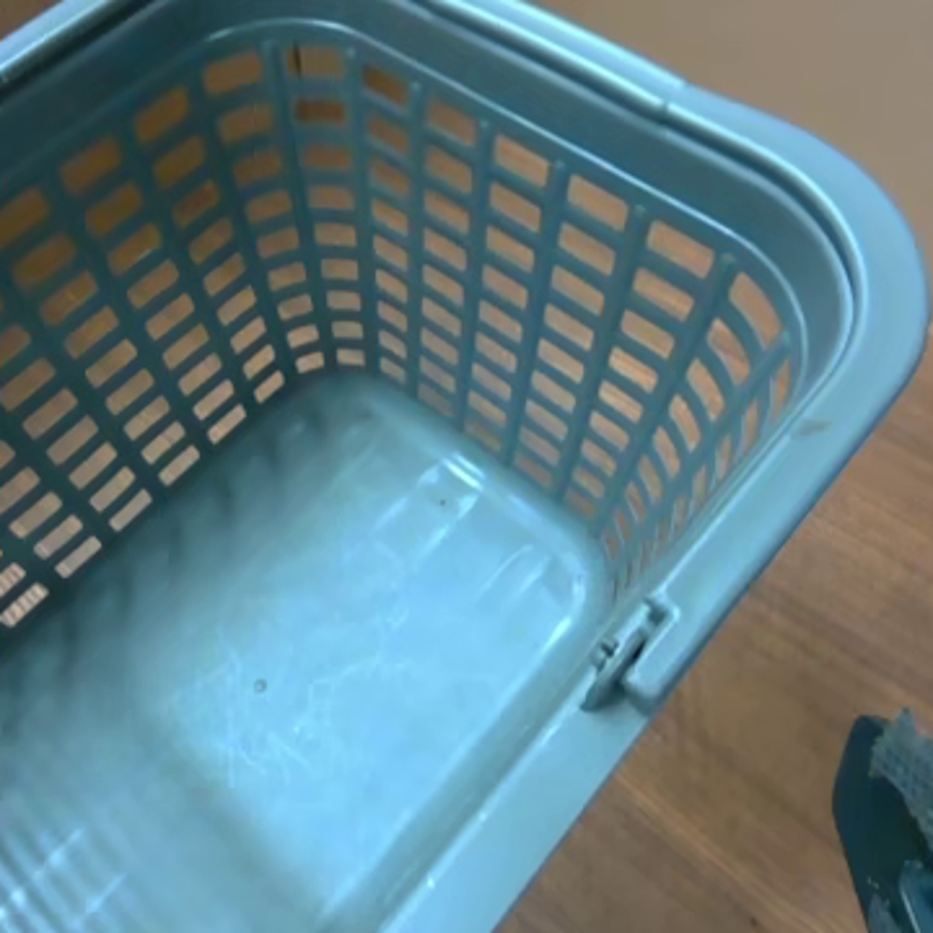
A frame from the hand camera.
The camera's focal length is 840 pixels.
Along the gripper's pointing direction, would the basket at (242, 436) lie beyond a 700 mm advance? no
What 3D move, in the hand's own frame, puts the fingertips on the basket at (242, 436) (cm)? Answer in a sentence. Using the gripper's own axes, the move from the fingertips to the basket at (242, 436) is 10.5 cm to the left, 13.0 cm down and 38.4 cm forward.
